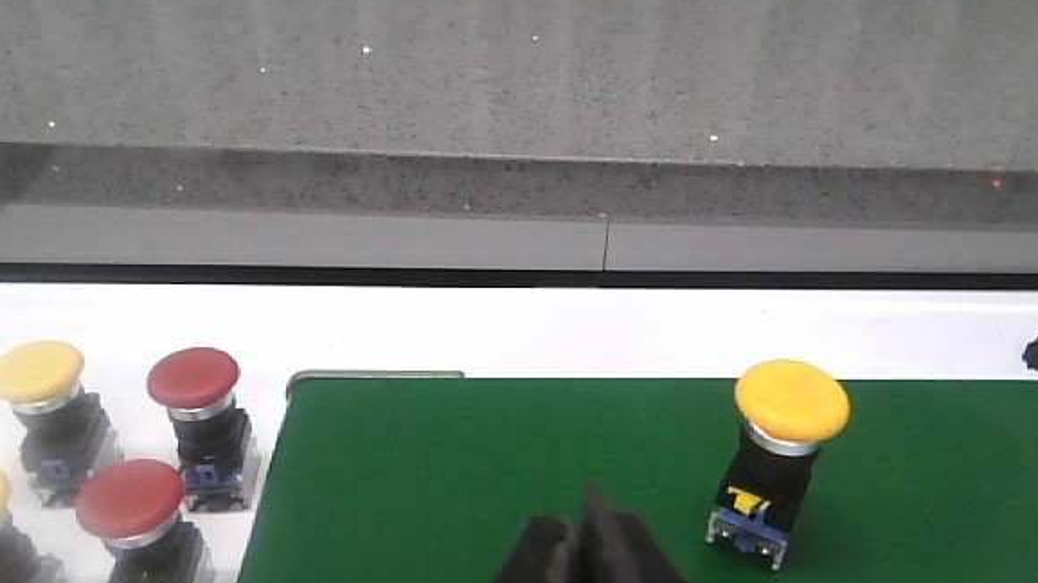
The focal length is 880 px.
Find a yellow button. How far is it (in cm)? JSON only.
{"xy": [787, 398], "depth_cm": 30.8}
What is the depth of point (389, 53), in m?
0.617
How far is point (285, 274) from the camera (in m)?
0.574
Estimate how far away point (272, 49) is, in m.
0.610
